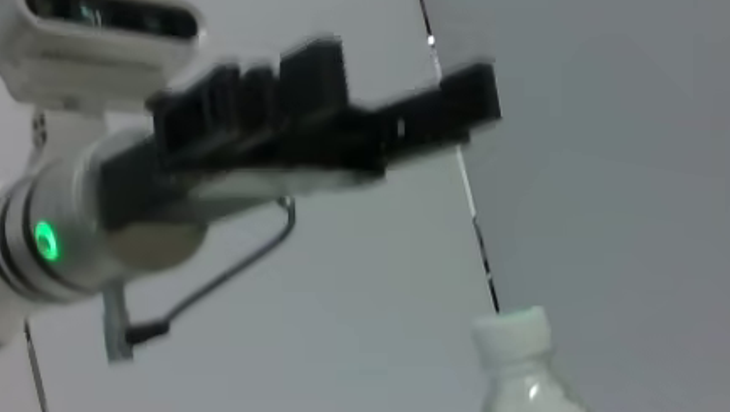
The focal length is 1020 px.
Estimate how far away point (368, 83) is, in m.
0.952
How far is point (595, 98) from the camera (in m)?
0.800
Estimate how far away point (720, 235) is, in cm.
71.9
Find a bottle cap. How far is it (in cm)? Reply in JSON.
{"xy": [509, 336], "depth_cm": 41.9}
